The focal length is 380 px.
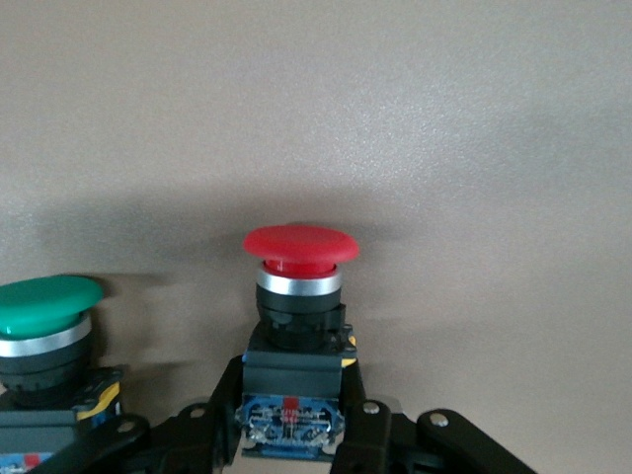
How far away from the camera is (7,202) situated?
14.6cm

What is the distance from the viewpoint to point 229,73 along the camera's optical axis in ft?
0.461

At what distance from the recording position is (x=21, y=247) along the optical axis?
0.488 feet

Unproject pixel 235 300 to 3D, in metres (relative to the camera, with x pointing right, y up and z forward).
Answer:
(-0.033, -0.025, 0.153)

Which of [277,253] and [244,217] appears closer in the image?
[277,253]

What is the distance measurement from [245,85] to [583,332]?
0.548 feet

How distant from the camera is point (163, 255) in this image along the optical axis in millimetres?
150

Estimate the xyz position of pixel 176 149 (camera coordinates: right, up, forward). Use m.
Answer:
(-0.054, 0.034, 0.144)

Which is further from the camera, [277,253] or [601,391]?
[601,391]

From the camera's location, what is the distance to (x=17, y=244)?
14.9 cm

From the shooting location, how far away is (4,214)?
147 millimetres

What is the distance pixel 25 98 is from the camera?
0.463 feet

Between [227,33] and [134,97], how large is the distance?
42mm

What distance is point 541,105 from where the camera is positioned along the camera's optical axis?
0.143 m

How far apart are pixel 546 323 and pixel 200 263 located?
0.466 ft

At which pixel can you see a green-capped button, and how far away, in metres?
(45, 301), 0.128 metres

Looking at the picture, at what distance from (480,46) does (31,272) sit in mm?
194

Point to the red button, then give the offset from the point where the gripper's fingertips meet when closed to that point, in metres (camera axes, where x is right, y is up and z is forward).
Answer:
[302, 248], offset (0.006, 0.057, -0.041)
